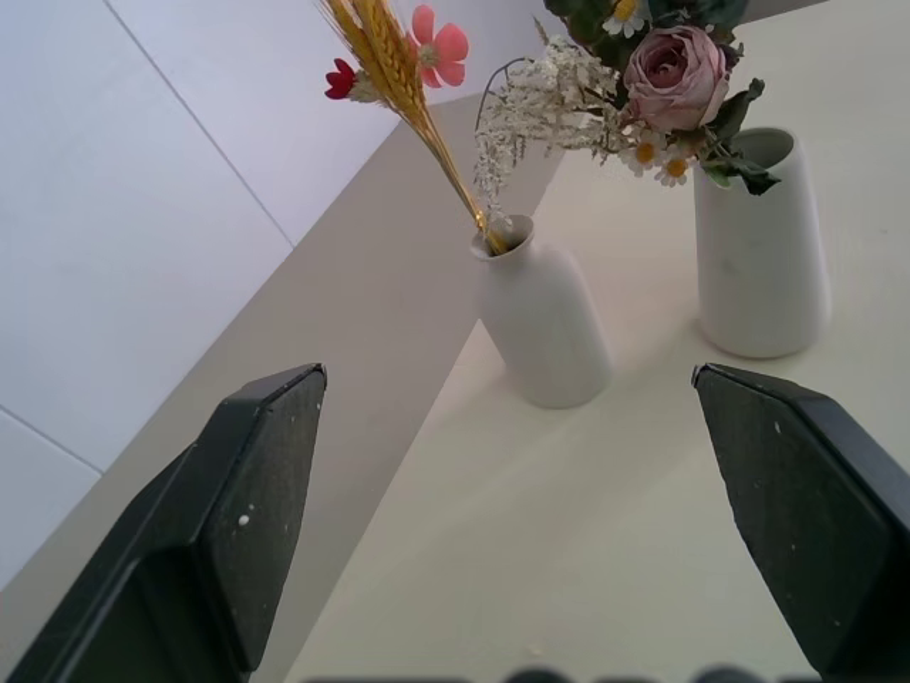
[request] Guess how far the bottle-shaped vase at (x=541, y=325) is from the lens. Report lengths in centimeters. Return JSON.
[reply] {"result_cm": 37.7}
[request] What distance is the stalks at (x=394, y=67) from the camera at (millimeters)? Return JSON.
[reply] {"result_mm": 313}
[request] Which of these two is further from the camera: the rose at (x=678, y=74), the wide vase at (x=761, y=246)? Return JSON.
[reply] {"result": "wide vase"}
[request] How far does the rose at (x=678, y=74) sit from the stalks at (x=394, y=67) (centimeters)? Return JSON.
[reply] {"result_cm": 16.1}
